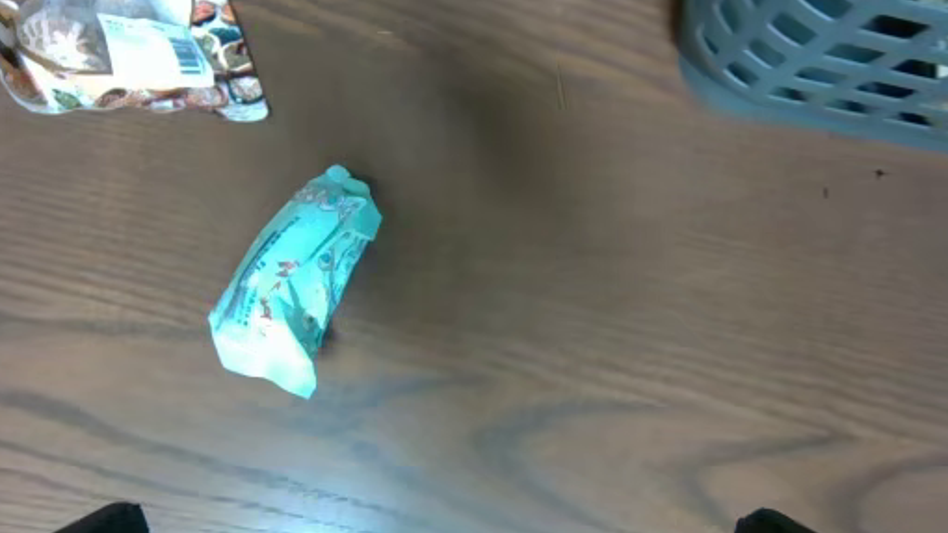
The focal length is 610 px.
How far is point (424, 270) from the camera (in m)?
0.341
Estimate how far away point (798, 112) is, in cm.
35.1
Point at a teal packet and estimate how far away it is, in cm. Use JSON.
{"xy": [274, 312], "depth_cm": 27.8}
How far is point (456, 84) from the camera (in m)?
0.355
